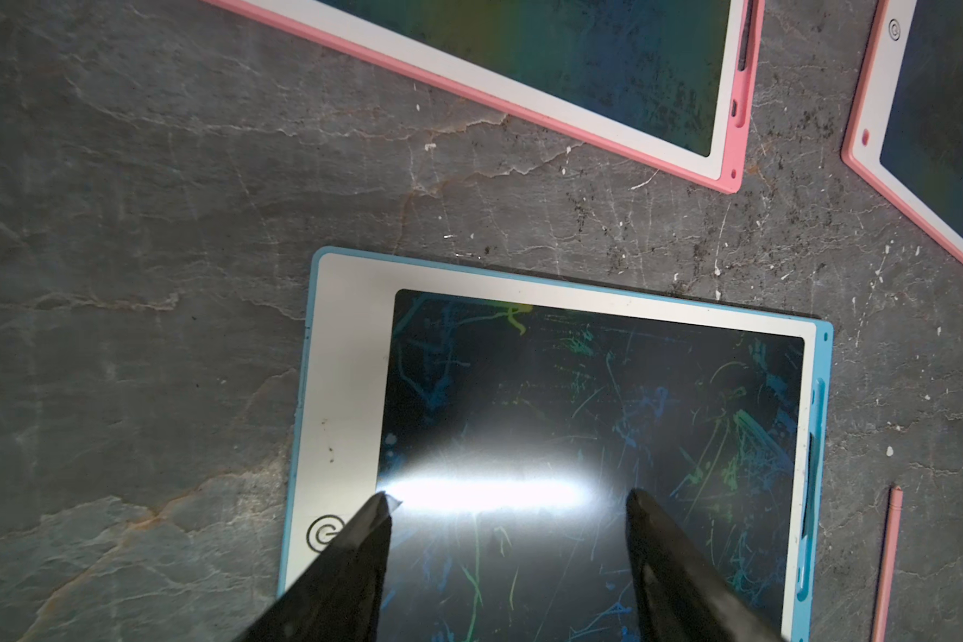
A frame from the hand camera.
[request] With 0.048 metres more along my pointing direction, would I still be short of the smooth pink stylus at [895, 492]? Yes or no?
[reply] yes
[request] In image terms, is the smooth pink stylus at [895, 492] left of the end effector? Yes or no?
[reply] no
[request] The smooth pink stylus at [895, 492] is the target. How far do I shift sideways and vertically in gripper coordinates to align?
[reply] 0.262 metres to the right and 0.123 metres down
